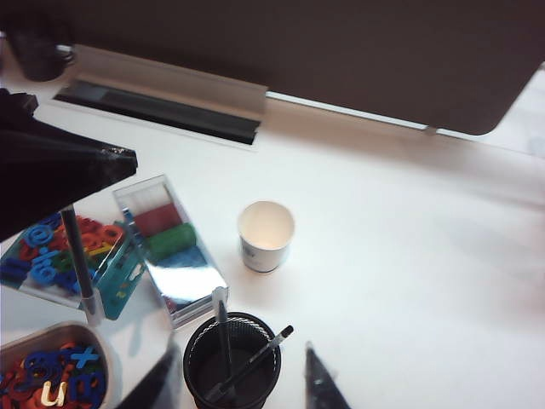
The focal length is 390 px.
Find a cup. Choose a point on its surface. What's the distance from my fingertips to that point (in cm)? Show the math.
Where the fingertips would meet: pixel (241, 354), depth ≈ 9.6 cm
Cup: pixel (266, 221), depth ≈ 48.9 cm
Forward = object depth - fingertip depth = 48.9 - 9.6 = 39.3 cm
Right of the fingertips ≈ -0.5 cm
Down from the fingertips ≈ -1.3 cm
Total distance = √(forward² + right² + down²) = √(39.3² + (-0.5)² + (-1.3)²) = 39.3 cm
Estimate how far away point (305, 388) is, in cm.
44.3
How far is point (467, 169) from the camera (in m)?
0.70
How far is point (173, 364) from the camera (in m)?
0.09
